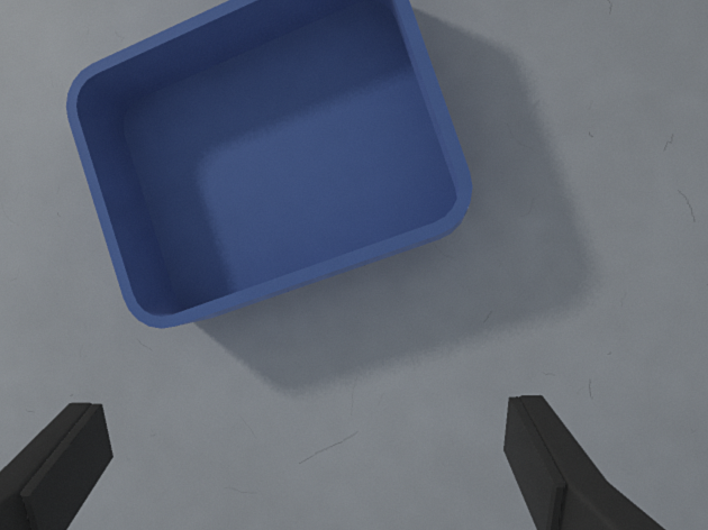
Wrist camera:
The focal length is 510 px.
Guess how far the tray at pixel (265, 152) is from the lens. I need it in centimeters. 25.8 cm
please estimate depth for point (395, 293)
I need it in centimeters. 24.9 cm
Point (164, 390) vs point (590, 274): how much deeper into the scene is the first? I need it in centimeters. 3.8 cm
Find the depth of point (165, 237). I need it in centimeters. 26.8 cm
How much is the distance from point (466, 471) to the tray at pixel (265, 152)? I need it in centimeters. 18.5 cm
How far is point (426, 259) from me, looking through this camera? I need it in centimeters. 24.6 cm
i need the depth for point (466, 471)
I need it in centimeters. 24.3 cm
